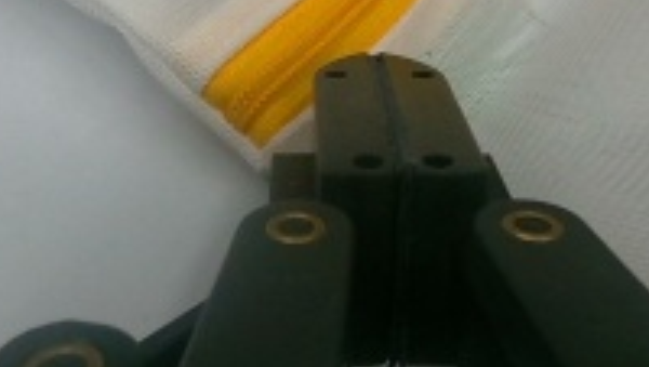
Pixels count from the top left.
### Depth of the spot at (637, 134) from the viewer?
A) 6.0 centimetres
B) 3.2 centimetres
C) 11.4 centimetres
C)

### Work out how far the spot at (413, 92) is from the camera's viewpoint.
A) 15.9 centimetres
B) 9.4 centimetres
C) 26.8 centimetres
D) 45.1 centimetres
B)

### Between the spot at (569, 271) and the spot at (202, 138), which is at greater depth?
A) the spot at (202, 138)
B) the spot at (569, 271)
A)

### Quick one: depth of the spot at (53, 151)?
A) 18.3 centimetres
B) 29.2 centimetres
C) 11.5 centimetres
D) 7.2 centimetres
C)

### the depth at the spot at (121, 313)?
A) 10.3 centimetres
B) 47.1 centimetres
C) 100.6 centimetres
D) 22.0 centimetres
A)

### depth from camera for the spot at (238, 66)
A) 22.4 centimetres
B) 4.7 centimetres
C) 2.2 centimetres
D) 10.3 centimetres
D)

